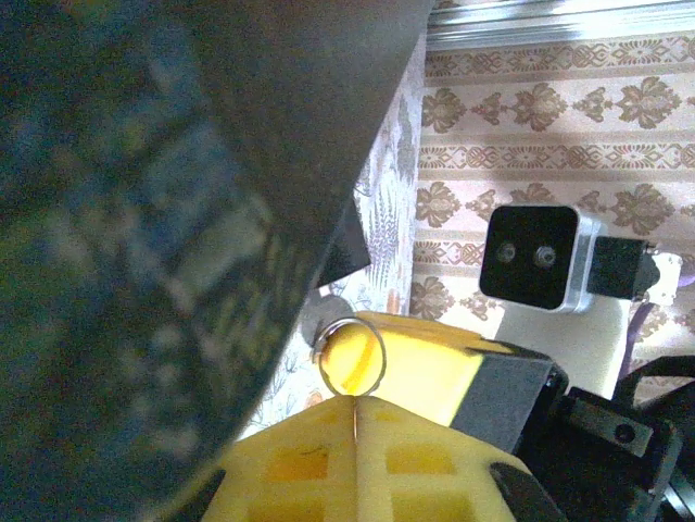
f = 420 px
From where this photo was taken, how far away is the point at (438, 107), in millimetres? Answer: Approximately 634 mm.
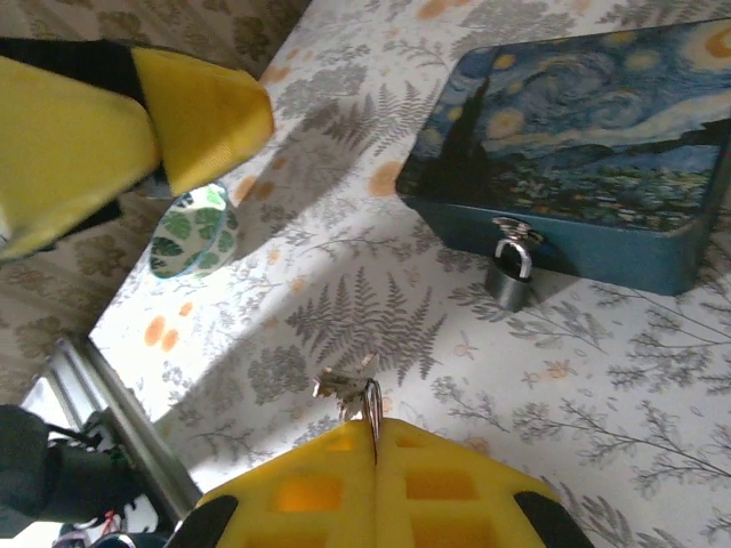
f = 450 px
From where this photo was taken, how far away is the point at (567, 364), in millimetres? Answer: Approximately 265 mm.
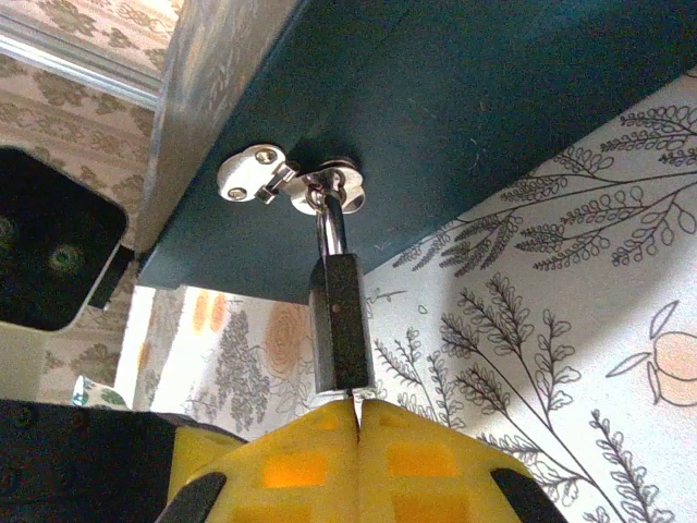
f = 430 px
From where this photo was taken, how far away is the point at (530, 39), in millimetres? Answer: Approximately 75 mm.
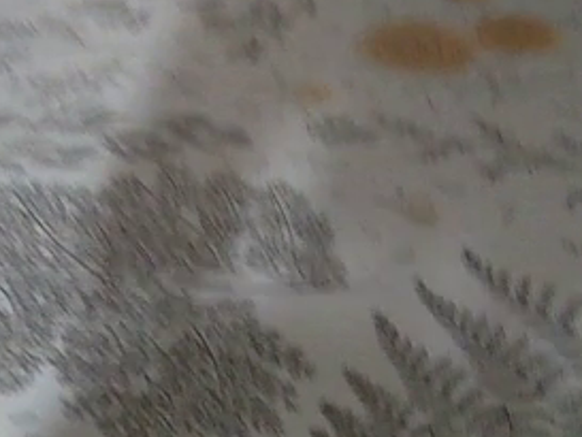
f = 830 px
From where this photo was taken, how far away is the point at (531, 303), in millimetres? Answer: Approximately 230 mm.
